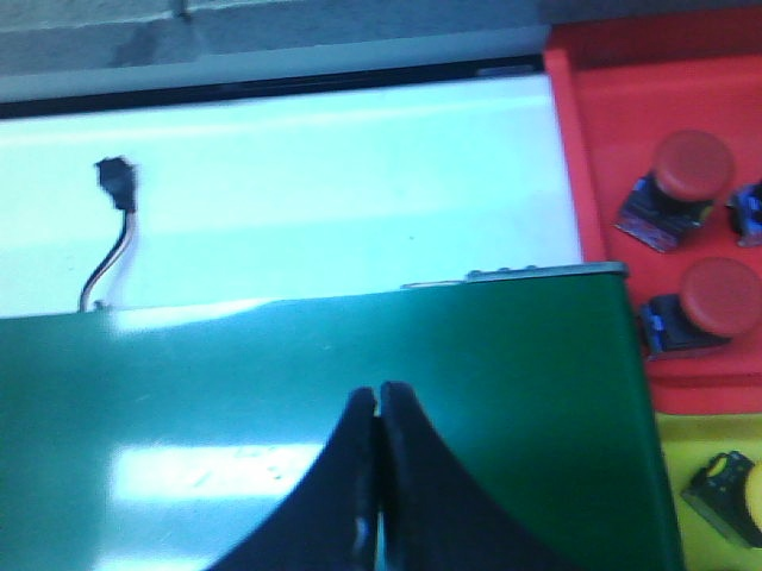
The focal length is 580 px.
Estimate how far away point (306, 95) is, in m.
0.420
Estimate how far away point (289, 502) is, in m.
0.074
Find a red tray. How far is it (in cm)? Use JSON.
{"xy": [636, 80], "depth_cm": 39.7}
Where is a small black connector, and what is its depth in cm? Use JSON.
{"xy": [114, 171], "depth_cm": 39.6}
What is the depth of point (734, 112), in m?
0.382
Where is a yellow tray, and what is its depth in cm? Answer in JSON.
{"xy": [692, 439], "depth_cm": 31.6}
